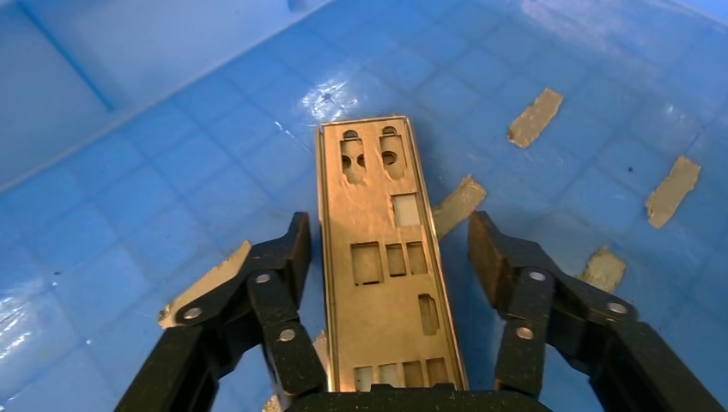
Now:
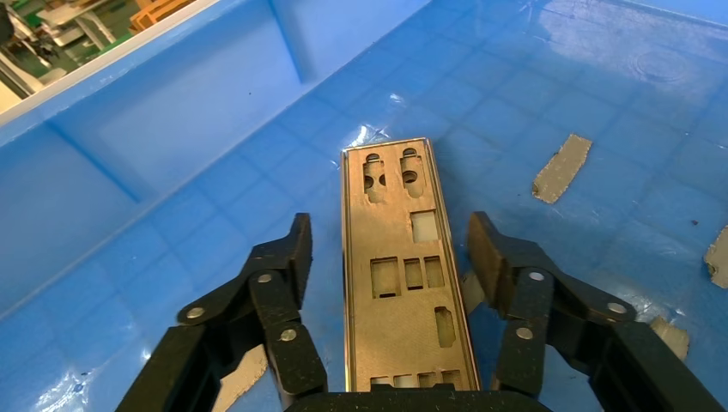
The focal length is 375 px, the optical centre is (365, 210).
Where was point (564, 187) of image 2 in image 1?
[535, 134]
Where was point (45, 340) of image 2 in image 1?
[10, 242]
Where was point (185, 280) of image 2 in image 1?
[164, 193]
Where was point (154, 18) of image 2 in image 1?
out of view
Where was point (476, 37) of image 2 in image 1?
out of view
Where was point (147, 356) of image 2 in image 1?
[125, 261]
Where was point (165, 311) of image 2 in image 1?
[143, 220]
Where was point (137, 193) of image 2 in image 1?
[113, 103]
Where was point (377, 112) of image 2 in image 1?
[365, 49]
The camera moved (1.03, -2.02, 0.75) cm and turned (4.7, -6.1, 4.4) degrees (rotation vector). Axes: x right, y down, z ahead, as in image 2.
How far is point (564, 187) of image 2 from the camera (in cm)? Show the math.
Same point in image 1: (535, 134)
Lens distortion: small
With the camera's turn undone = (535, 134) rotated by (-4.7, 6.1, -4.4) degrees = (577, 147)
Disparity in y = 147 - 187 = -40 px
Pixels from centre = 147 - 210 = -63 px
Depth = (focal length * move down - pixels from centre * move ahead) / disparity = (375 * (-2.02) - (-63) * 0.75) / (-40) = (-757.5 - (-47.25)) / (-40) = -710.25 / (-40) = 17.8 cm
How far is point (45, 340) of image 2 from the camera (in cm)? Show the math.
Same point in image 1: (10, 242)
Lens distortion: small
With the camera's turn undone = (10, 242) rotated by (-4.7, 6.1, -4.4) degrees = (79, 293)
Disparity in y = 293 - 340 = -47 px
Pixels from centre = 293 - 210 = 83 px
Depth = (focal length * move down - pixels from centre * move ahead) / disparity = (375 * (-2.02) - 83 * 0.75) / (-47) = (-757.5 - 62.25) / (-47) = -819.75 / (-47) = 17.4 cm
